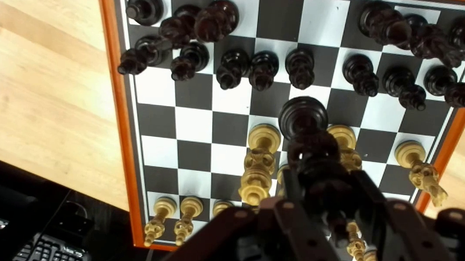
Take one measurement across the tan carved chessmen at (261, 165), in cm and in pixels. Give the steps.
True size: about 3.0 cm
Endpoints: (244, 161), (274, 168)
Size in the image = sqrt((274 - 244)^2 + (168 - 161)^2) = 31 px
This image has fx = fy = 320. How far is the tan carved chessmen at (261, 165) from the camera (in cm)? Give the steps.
Depth = focal length * true size / size in the image = 320 * 3.0 / 31 = 31.0 cm
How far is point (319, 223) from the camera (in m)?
0.148
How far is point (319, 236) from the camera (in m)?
0.100
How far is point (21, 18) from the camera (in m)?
0.320
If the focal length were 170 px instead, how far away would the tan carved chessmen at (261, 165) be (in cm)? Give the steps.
Depth = focal length * true size / size in the image = 170 * 3.0 / 31 = 16.5 cm
